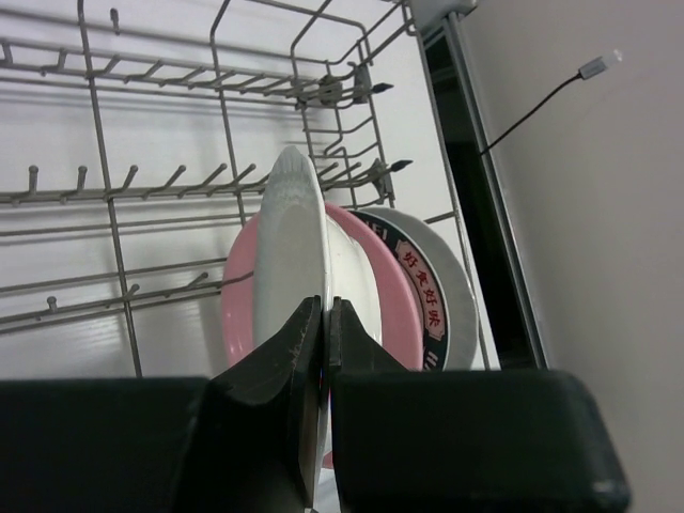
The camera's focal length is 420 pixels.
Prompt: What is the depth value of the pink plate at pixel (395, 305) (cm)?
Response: 25.7 centimetres

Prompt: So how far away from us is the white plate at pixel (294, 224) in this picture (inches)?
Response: 8.0 inches

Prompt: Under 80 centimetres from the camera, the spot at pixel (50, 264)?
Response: Yes

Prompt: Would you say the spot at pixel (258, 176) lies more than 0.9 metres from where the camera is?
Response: No

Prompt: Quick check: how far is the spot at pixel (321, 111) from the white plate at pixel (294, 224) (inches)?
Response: 13.1 inches

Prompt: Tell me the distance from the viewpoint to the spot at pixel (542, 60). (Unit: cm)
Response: 70.2 centimetres

